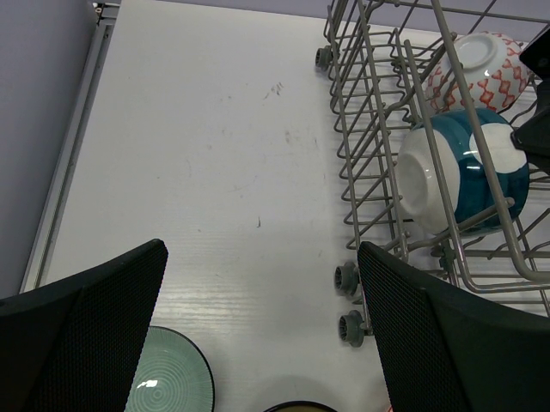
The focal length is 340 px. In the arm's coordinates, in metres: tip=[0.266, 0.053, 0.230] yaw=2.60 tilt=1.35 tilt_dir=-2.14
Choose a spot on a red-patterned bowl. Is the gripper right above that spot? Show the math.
Red-patterned bowl: pixel (495, 73)
Where the gripper would land: (240, 322)
Error right in the picture ≈ 0.278 m
Error up in the picture ≈ 0.268 m
Picture right, in the arm's axes = (cos(yaw), sin(yaw)) = (cos(2.60), sin(2.60)) = (-0.857, 0.516)
Picture up, in the arm's axes = (-sin(yaw), cos(yaw)) = (-0.516, -0.857)
Move = error right · picture right + error up · picture up = 0.278 · (-0.857, 0.516) + 0.268 · (-0.516, -0.857) = (-0.377, -0.086) m
Goal = tip + move = (0.266, 0.053) + (-0.377, -0.086) = (-0.111, -0.033) m
Distance to move = √((-0.377)² + (-0.086)²) = 0.387 m
Lined up (within 0.02 m)? 0.387 ≥ 0.02, so no
